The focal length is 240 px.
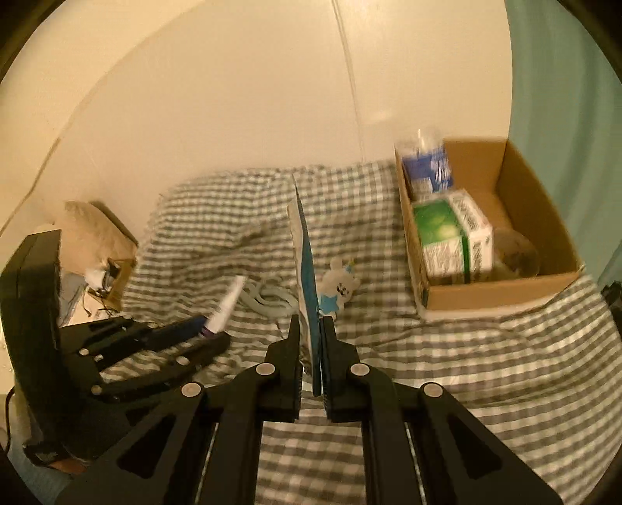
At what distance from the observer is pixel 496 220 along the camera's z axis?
0.284m

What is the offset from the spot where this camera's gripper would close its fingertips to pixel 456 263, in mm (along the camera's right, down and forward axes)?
(147, -31, 78)

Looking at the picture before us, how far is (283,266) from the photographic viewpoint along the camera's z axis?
0.379 m

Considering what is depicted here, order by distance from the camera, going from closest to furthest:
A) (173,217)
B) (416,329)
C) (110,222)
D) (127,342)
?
(127,342), (416,329), (173,217), (110,222)

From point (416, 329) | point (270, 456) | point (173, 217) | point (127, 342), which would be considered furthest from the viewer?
point (173, 217)

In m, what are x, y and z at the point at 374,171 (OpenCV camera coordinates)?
(0.119, -0.155, 0.399)

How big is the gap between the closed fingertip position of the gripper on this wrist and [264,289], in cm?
24.0

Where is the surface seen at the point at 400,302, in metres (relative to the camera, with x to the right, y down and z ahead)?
(0.115, 0.057, 0.283)

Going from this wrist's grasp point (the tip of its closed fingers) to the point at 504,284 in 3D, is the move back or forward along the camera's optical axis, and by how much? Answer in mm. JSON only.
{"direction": "forward", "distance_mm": 26}

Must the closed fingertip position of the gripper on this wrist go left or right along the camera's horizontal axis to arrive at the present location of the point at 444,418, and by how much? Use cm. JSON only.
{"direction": "right", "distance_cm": 4.0}

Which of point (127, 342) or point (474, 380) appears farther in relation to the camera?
point (474, 380)

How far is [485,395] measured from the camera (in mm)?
155

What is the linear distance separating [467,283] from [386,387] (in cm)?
21.2

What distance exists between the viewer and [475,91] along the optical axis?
0.279 metres

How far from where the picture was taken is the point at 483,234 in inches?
7.24

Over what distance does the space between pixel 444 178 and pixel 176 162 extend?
0.570 meters

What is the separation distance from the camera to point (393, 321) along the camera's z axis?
0.872 feet

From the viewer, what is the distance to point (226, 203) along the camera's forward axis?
453 millimetres

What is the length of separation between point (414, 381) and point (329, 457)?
0.108 metres

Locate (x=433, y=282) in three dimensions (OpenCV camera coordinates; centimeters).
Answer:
(13.3, 2.7, 22.9)

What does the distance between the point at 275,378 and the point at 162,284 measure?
0.432m

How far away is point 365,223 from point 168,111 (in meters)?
0.487

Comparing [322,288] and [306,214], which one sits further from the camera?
[306,214]

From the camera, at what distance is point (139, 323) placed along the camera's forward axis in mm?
138

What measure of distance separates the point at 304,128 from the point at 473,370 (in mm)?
467

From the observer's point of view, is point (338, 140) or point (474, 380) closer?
point (474, 380)

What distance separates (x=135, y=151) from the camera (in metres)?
0.466
